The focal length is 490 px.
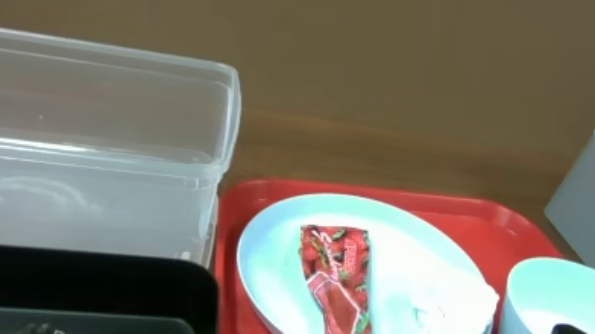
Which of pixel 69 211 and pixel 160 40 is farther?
pixel 160 40

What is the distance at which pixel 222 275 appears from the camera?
33.2 centimetres

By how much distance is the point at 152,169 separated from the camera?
26.7cm

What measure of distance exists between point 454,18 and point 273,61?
8.47 inches

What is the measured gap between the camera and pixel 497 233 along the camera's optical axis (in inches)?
18.01

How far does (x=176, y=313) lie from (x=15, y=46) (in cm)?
27.4

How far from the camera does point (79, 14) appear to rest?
0.549 meters

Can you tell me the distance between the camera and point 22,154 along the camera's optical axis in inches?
10.30

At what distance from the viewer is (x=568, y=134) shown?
2.130ft

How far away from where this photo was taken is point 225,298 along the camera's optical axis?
0.325 metres

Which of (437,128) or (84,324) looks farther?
(437,128)

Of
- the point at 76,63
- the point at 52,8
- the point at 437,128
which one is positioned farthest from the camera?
the point at 437,128

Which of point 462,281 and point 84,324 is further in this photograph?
point 462,281

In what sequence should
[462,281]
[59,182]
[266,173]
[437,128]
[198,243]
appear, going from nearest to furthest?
1. [59,182]
2. [198,243]
3. [462,281]
4. [266,173]
5. [437,128]

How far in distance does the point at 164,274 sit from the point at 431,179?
32.2cm

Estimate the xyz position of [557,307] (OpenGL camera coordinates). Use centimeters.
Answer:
(19.2, -10.4, -35.5)

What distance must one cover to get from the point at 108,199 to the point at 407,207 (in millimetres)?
275

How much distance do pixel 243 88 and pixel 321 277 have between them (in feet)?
1.037

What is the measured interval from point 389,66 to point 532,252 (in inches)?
10.69

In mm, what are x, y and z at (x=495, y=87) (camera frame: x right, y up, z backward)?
(248, 100, -611)

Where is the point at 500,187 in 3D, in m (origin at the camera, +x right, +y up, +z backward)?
(0.225, -0.023, -0.539)

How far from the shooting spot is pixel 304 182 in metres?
0.455

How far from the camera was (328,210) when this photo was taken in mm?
411
